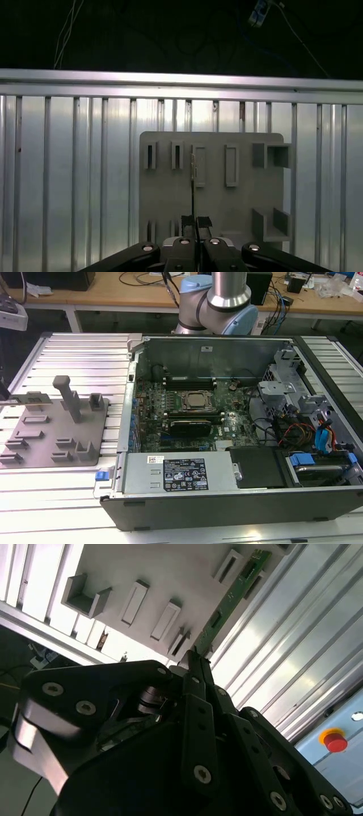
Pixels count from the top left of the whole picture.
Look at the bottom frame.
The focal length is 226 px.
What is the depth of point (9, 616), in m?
0.32
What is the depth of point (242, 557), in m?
0.24
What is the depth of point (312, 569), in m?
0.27
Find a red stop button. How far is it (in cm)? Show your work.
Pixel: (335, 742)
Opposite edges: (328, 729), (336, 752)
Size in pixels = sqrt((336 - 328)^2 + (752 - 729)^2) = 24 px
True size: about 3.5 cm
Distance from the camera = focal length * true size / size in pixels = 226 * 3.5 / 24 = 33.0 cm
